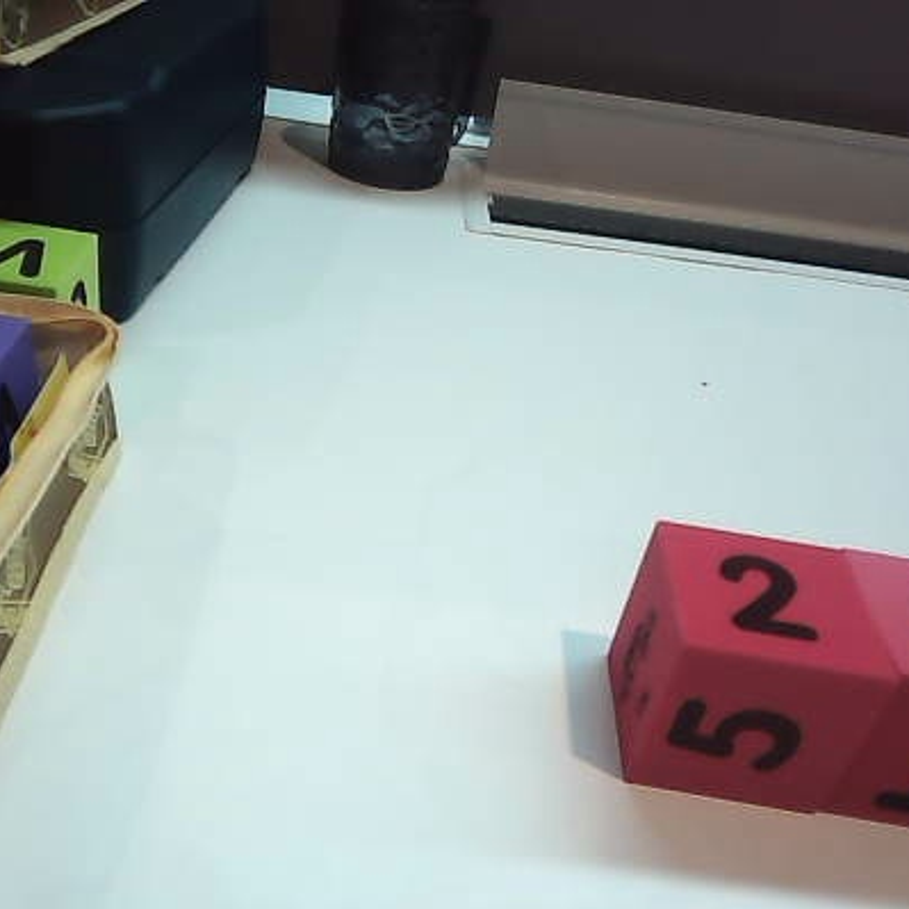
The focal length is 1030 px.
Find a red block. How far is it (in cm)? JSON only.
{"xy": [750, 670], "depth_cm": 24.5}
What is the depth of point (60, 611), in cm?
30.0
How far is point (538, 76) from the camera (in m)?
0.66
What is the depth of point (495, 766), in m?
0.27
